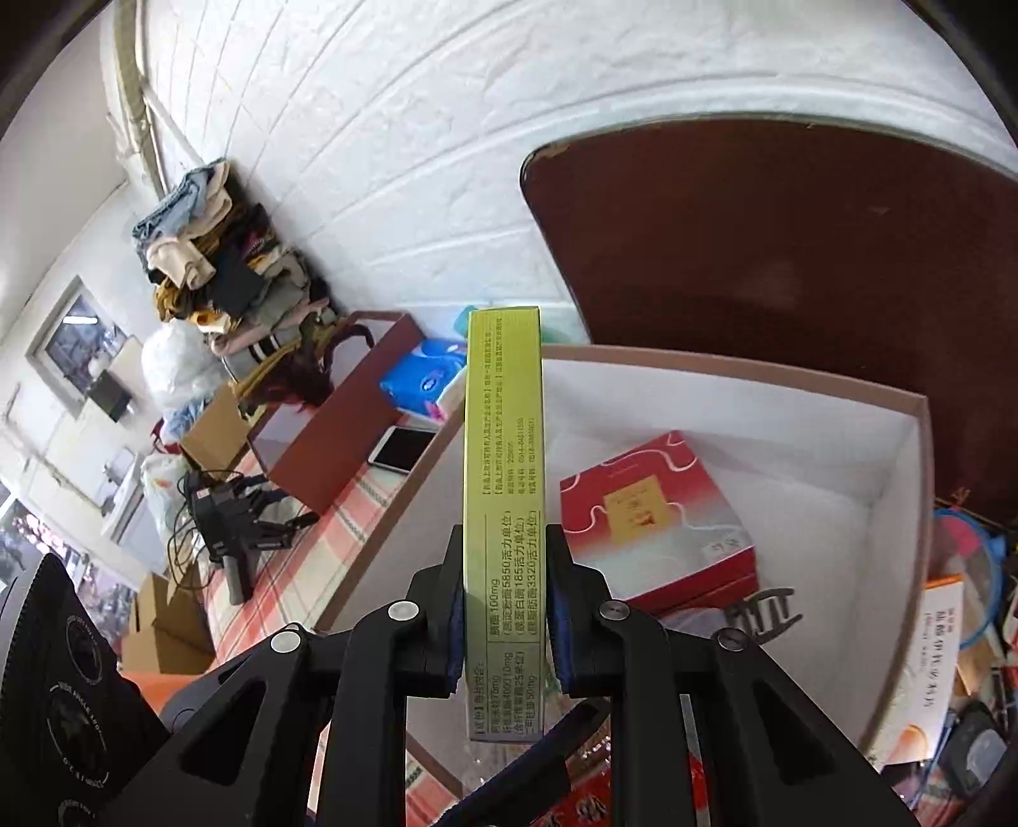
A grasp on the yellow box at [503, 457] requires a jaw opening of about 2.0 centimetres.
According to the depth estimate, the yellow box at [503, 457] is 10.2 centimetres from the camera.
